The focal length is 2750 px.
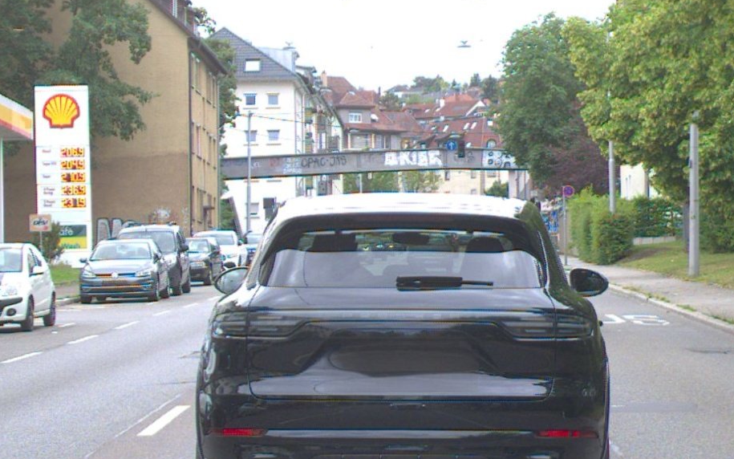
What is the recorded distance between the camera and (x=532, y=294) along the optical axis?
12.3 meters

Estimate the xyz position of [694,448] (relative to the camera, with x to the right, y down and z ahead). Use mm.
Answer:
(2266, 1509, 18971)

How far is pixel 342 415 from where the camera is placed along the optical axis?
1203 cm

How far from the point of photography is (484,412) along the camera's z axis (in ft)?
39.7

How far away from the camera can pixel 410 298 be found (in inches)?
479

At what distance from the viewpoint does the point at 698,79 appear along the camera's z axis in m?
61.9

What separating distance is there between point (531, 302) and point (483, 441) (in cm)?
64

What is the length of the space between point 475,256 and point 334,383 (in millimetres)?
878

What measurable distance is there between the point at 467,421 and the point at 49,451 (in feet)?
24.3

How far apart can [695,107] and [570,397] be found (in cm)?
5029

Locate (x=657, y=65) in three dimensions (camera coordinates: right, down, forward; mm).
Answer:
(7856, -4410, 74117)

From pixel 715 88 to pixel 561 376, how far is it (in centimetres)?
5043

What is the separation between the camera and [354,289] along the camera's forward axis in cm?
1222

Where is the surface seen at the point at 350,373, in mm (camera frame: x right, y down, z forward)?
(-71, 618, 11863)

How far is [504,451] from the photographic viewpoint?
1220 cm

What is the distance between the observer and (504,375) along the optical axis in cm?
1207

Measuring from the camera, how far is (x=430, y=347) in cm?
1220
